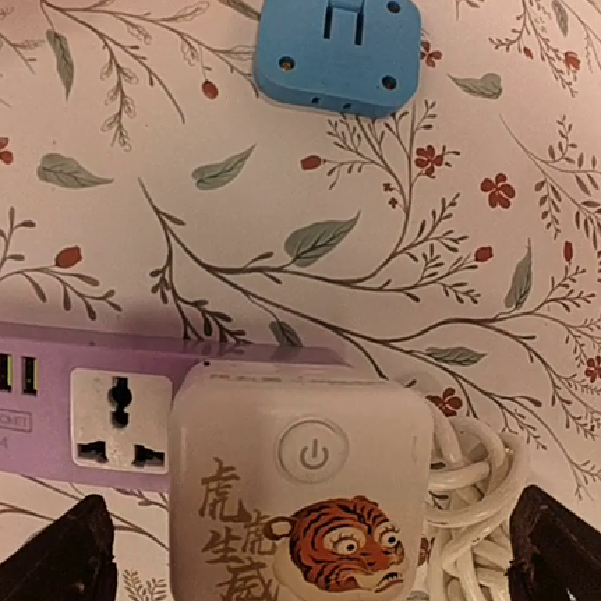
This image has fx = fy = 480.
After rotating the image a quarter turn to the left, would the white plug block at pixel [301, 505] sit below or above the purple socket strip at pixel [39, 407]?
Answer: above
Seen from the camera, does reaching the white plug block at pixel [301, 505] from its left put the hand between the purple socket strip at pixel [39, 407] and the white plug block at pixel [301, 505]?
Answer: yes
